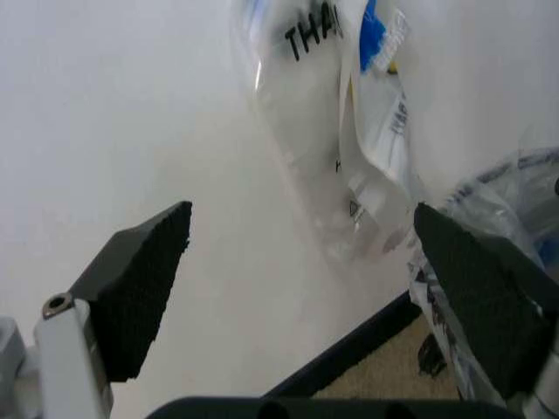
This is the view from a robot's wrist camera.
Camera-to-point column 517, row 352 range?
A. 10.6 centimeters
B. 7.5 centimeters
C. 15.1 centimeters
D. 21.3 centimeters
B.

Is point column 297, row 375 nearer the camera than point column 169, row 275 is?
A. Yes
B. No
B.

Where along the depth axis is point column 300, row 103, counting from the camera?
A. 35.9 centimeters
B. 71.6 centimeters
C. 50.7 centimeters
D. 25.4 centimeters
A.

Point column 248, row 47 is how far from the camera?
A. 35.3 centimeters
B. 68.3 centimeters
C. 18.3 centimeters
A.

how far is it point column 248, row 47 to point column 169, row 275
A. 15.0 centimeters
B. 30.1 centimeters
B.

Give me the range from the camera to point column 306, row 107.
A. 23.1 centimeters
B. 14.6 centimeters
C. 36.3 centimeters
C.

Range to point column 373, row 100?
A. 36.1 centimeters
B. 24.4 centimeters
A.

